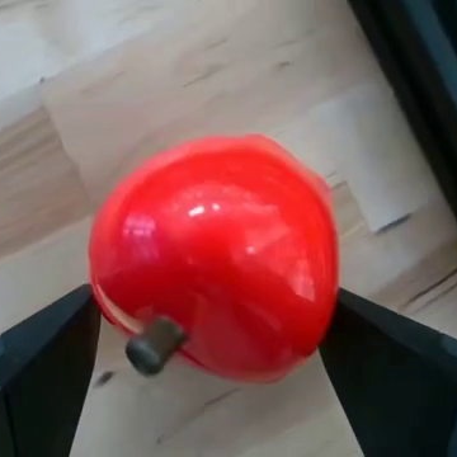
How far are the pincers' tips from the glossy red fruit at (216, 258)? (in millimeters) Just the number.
34
